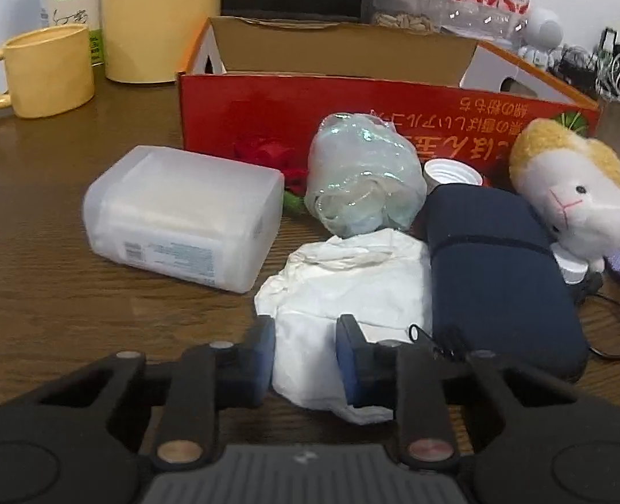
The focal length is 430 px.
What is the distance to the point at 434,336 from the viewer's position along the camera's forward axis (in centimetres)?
15.5

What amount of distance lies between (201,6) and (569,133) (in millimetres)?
370

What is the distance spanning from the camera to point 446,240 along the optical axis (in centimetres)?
19.2

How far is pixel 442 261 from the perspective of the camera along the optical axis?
182 millimetres

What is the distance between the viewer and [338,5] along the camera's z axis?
506mm

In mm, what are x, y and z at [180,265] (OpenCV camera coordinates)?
(-57, 6, 182)

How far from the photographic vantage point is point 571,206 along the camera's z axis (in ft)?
0.644

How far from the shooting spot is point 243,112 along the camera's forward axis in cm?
24.3

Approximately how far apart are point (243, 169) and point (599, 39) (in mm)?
875

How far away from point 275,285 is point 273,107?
0.122 metres

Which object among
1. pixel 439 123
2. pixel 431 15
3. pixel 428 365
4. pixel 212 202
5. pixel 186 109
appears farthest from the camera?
pixel 431 15

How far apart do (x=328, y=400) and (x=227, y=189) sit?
0.105 meters

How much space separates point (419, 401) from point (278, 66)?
0.435m

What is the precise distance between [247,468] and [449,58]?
0.510 metres

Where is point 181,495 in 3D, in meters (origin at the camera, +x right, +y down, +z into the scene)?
(-0.018, 0.034, 0.051)

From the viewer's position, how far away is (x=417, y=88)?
0.808ft

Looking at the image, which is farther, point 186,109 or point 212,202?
point 186,109

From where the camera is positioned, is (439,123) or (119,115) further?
(119,115)

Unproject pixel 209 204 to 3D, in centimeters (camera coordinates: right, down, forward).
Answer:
(-4.4, -2.1, 18.4)

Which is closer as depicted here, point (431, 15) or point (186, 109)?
point (186, 109)

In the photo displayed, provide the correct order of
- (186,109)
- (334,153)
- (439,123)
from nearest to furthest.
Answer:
(334,153)
(186,109)
(439,123)

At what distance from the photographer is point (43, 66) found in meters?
0.313

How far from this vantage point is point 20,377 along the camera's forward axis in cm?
14.3
